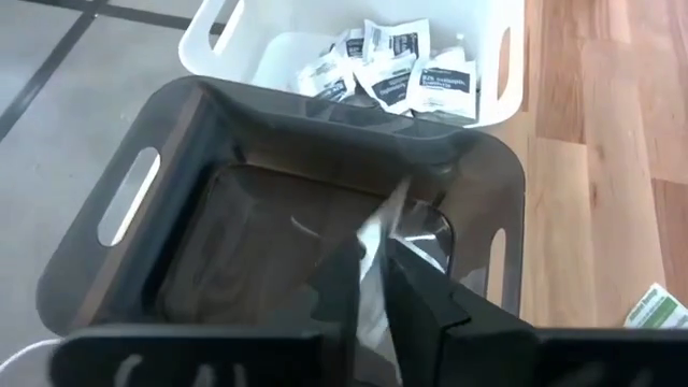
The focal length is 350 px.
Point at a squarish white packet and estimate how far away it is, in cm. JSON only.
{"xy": [443, 80], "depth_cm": 25.2}
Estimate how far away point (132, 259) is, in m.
0.190
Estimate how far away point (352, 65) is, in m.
0.260
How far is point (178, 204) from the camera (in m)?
0.220
